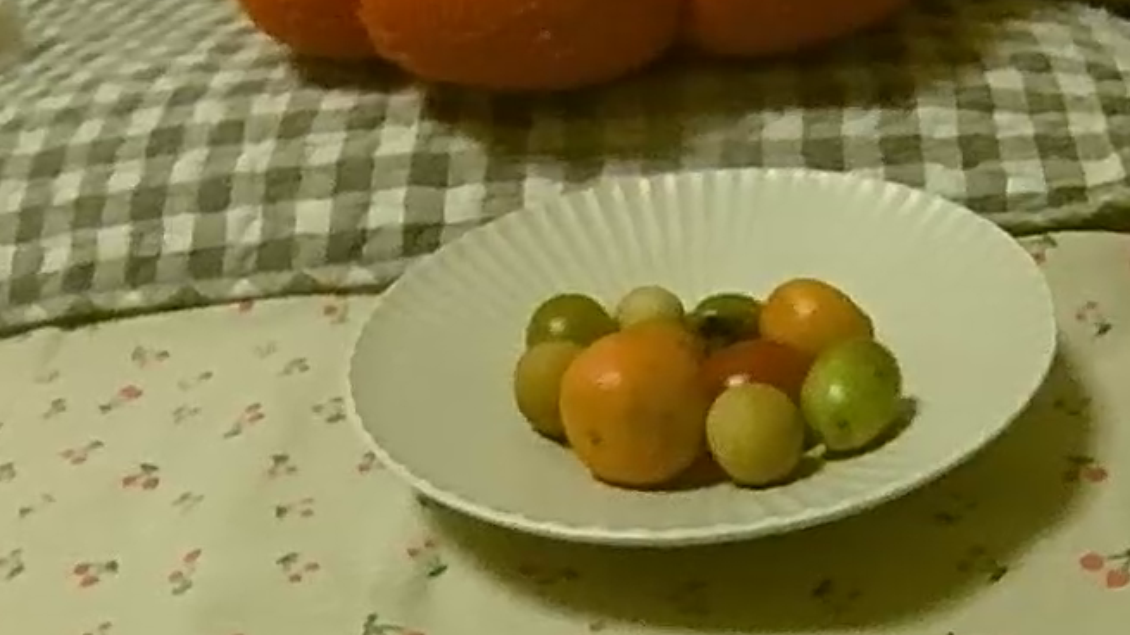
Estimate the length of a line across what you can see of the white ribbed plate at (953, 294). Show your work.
Actual size ≈ 20.8 cm
Edge pixels: (348, 390), (1053, 326)
Size in the image = √((1053 - 348)² + (390 - 326)²) = 708 px
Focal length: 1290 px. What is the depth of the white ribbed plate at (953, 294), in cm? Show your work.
Distance from the camera = focal length × actual size / size in the image = 1290 × 20.8 / 708 = 37.9 cm
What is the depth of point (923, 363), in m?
0.383
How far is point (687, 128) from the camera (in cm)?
49.6
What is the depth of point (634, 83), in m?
0.512
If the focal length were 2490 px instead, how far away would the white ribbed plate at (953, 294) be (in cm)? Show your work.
Distance from the camera = focal length × actual size / size in the image = 2490 × 20.8 / 708 = 73.2 cm
